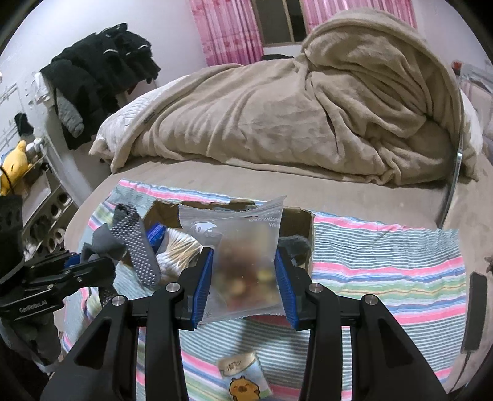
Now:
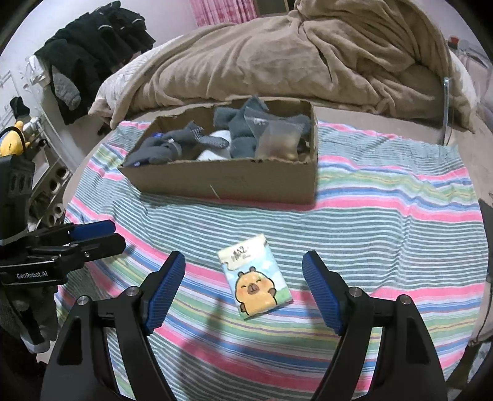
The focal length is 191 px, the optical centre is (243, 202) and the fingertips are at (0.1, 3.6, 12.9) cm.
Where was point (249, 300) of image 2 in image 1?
[239, 395]
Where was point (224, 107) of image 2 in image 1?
[222, 207]
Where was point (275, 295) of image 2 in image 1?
[259, 394]
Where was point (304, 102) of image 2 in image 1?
[305, 214]
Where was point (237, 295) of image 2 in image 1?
[231, 391]
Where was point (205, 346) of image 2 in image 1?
out of view
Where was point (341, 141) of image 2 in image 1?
[340, 240]
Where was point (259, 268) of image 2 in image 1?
[248, 377]
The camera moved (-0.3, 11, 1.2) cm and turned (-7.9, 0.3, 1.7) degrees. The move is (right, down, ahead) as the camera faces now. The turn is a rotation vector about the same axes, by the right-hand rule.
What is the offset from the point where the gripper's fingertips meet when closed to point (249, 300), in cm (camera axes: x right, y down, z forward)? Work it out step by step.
In image 1: (239, 395)
Lens distortion: too large to triangulate
Estimated depth ≈ 13.9 cm
Right of the camera ≈ 0.4 cm
Down from the camera ≈ 7.9 cm
Offset = (right, down, depth) - fingertips = (0.4, 7.9, 13.9) - (0.1, 3.6, 12.9) = (0.3, 4.3, 1.0) cm
Is that point where the fingertips would close? no
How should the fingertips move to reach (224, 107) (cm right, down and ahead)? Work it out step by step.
In image 1: (222, 207)
Lens distortion: too large to triangulate
Estimated depth ≈ 25.0 cm
Right of the camera ≈ -2.9 cm
Down from the camera ≈ -13.7 cm
Offset = (right, down, depth) - fingertips = (-2.9, -13.7, 25.0) - (0.1, 3.6, 12.9) = (-3.0, -17.3, 12.1) cm
Is that point where the fingertips would close? no
